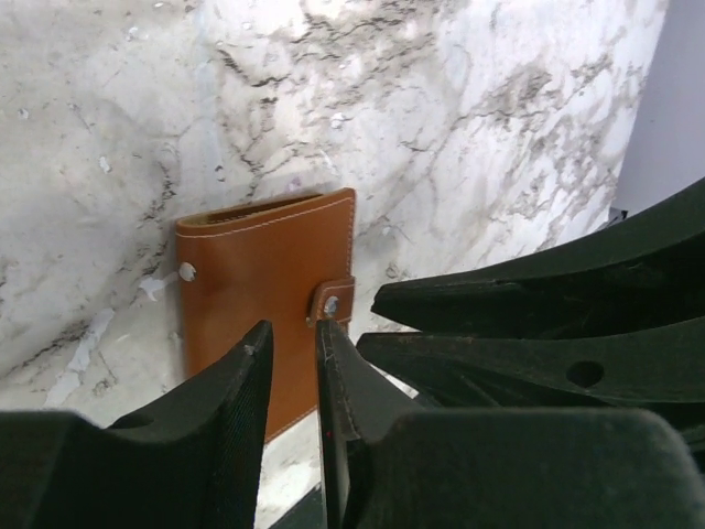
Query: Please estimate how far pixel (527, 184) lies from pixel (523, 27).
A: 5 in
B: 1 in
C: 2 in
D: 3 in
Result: A
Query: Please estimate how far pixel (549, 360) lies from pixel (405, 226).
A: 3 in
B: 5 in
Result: B
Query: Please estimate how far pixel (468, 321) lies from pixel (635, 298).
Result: 2 in
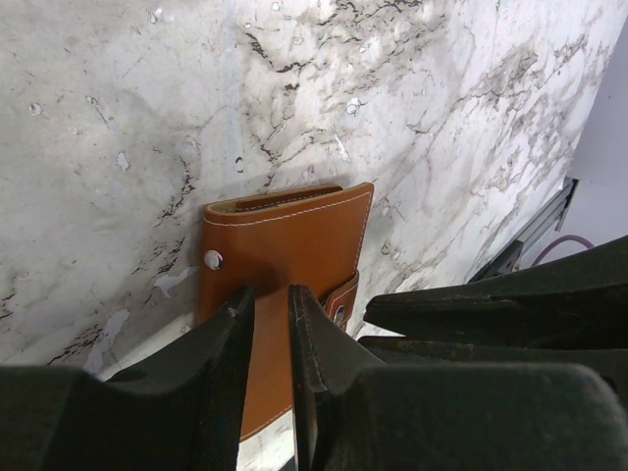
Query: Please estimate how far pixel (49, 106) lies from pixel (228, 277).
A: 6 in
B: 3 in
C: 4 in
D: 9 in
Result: B
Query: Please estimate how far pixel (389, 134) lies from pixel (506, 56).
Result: 5 in
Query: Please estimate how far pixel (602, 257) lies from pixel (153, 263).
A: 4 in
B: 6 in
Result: B
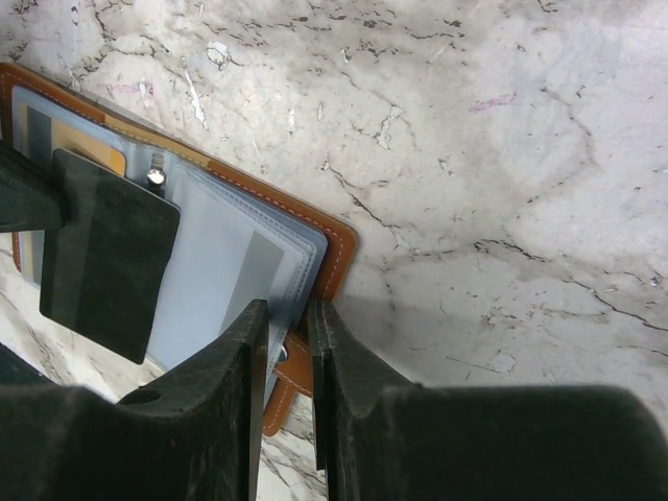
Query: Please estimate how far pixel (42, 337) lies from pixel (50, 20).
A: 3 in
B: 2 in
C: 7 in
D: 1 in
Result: C
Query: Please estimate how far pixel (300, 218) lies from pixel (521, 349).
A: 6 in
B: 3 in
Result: B
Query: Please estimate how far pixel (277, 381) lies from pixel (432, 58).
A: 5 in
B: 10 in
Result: A
